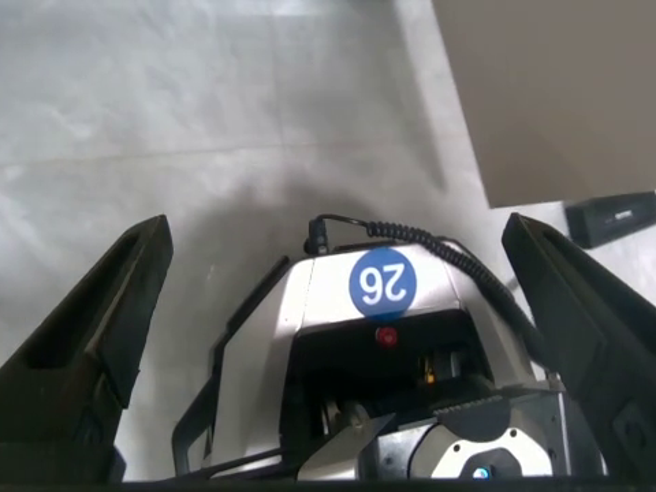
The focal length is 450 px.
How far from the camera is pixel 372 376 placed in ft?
1.914

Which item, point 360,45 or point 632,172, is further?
point 360,45

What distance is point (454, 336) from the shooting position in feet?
2.005

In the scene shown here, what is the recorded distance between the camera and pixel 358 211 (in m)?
0.836

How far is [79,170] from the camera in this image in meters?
0.693

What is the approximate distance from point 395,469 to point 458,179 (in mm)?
652

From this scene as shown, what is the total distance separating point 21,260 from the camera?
67.3 centimetres

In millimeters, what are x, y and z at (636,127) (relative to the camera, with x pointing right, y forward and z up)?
(340, 500, 131)

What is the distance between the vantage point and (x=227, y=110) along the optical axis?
757mm

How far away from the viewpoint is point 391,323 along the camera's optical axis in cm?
58.4

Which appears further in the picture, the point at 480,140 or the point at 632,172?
the point at 480,140

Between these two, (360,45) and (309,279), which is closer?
(309,279)

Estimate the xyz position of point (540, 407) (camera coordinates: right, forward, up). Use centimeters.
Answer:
(19.8, 41.7, -15.2)

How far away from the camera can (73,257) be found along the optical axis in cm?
70.0

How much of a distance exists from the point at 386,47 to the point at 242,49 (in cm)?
27.4

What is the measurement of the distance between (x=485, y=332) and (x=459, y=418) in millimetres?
234

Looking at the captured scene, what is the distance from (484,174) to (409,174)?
14.8 cm

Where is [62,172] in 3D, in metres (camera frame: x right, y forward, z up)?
(-0.425, 0.684, 0.117)

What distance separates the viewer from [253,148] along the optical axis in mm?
774

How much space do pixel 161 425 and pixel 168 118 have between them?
52.9 centimetres

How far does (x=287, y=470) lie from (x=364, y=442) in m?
0.068
